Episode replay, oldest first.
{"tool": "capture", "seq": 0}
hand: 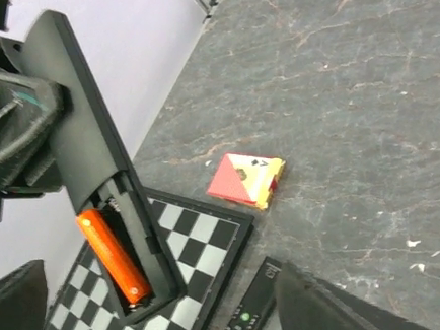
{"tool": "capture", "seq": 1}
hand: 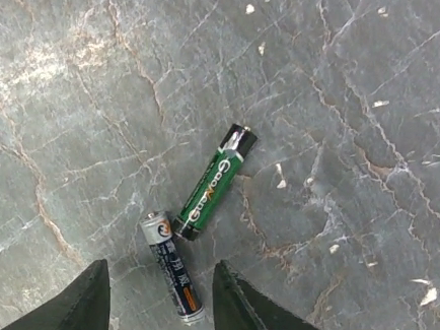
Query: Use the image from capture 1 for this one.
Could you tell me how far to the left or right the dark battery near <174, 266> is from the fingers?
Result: 0.005 m to the right.
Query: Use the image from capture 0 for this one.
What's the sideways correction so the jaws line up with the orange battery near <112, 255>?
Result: 0.019 m to the left.
